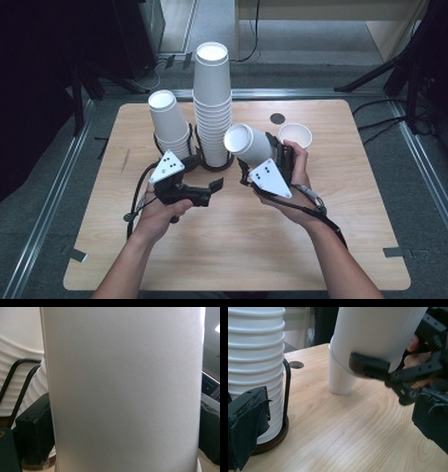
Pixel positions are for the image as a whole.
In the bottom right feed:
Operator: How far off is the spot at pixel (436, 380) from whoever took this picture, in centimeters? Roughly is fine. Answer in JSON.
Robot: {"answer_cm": 15}
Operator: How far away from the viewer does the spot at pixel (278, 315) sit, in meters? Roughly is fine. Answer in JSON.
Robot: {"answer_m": 0.14}
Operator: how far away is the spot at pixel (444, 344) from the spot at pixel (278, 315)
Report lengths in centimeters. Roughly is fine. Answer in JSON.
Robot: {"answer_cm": 16}
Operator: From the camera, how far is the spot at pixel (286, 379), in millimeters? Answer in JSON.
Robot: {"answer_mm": 206}
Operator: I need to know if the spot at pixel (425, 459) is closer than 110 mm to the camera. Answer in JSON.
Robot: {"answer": false}
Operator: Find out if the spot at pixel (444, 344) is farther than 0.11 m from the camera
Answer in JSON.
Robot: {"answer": true}
